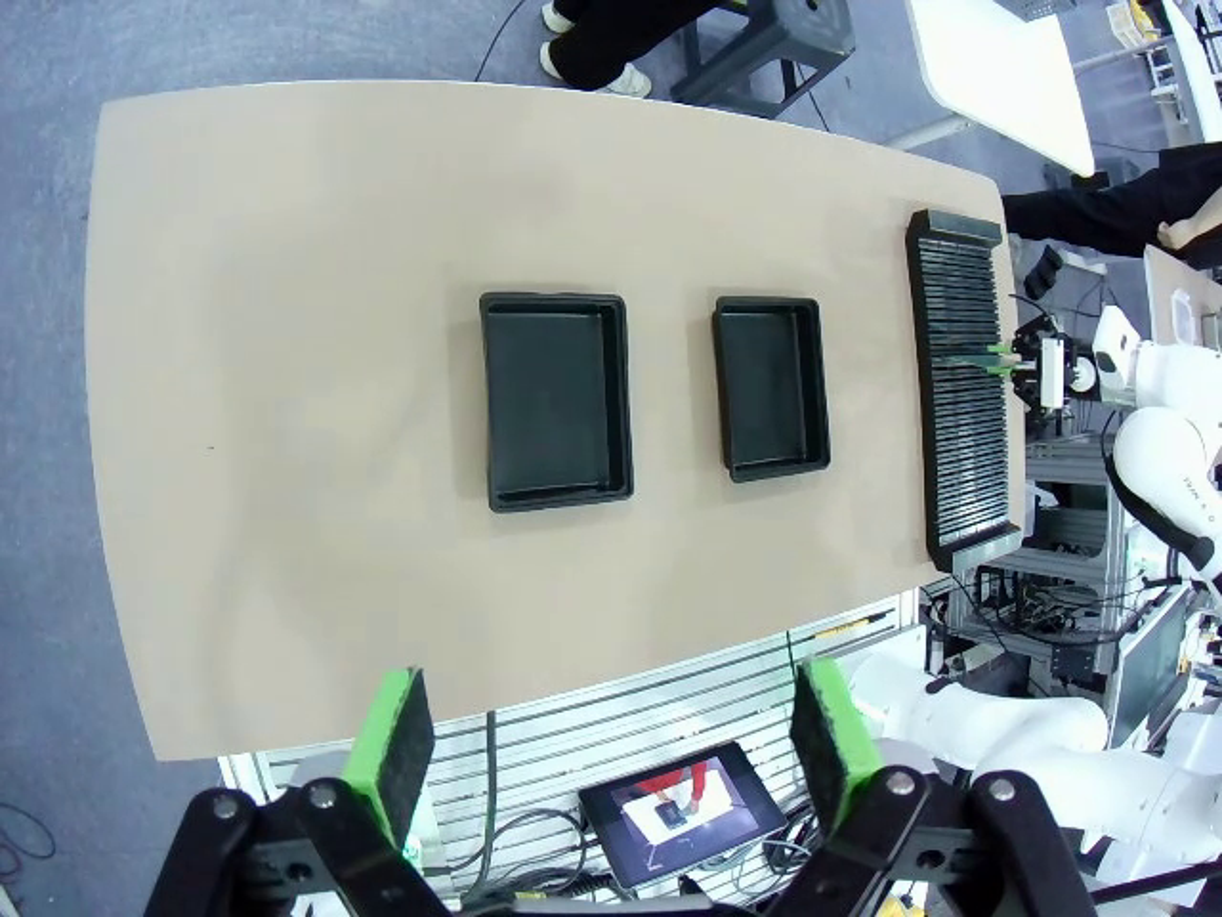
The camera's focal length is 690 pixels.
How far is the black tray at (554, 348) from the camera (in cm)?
62.1
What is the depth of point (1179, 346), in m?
0.569
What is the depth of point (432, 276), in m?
0.577
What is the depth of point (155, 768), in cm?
119.3
